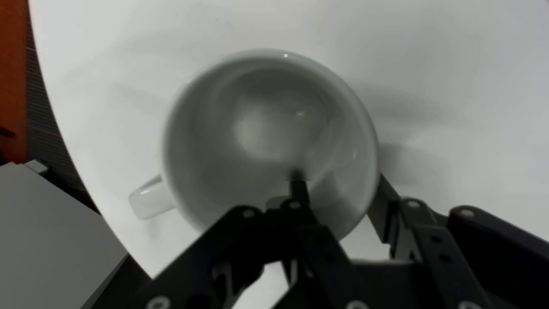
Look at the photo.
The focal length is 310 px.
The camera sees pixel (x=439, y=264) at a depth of 9 cm.
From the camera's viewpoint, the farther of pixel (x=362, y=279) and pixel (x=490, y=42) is pixel (x=490, y=42).
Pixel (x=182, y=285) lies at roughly 8 cm from the camera.
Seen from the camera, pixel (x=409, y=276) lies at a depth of 9 cm.
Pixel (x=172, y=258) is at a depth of 26 cm.
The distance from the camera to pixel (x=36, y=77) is 95 cm.
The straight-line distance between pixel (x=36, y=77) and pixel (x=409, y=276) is 118 cm.
